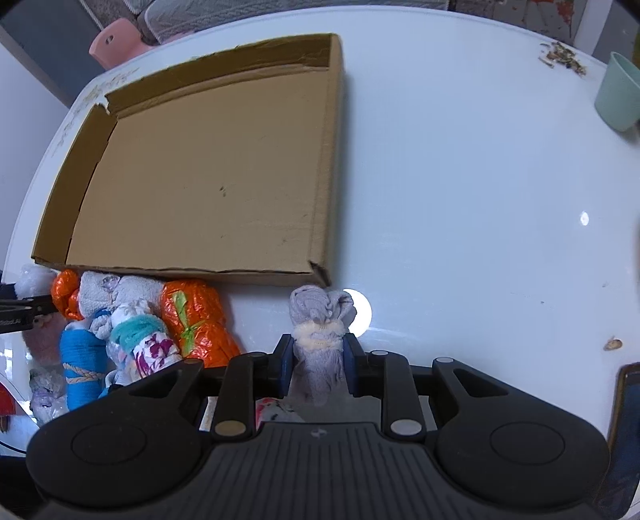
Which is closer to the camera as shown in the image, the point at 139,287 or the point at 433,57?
the point at 139,287

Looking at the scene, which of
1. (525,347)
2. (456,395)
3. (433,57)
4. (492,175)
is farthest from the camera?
(433,57)

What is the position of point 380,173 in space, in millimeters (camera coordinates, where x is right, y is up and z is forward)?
(42, 71, 200)

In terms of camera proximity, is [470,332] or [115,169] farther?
[115,169]

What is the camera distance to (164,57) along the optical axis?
1.013 feet

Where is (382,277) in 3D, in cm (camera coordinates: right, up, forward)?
(3.8, -0.3, 18.1)

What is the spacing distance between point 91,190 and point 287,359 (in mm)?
296

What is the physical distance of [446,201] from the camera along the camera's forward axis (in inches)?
7.35

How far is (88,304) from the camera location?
0.553 ft

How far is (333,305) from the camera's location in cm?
13.9

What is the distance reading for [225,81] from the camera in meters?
0.225

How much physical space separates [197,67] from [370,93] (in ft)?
0.531

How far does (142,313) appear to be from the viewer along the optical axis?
0.158 m

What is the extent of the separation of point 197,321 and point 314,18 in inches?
14.52

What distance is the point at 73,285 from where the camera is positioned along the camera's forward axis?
0.599 feet

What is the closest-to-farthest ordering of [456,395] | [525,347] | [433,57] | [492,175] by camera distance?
[456,395] → [525,347] → [492,175] → [433,57]

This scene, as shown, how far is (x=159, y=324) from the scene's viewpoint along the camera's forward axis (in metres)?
0.156

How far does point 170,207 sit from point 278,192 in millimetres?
91

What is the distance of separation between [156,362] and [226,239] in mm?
92

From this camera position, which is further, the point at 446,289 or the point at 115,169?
the point at 115,169

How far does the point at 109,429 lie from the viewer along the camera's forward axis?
0.045m

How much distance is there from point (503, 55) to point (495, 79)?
63mm

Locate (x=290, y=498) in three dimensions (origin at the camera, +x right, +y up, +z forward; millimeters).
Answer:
(-5, -37, 38)
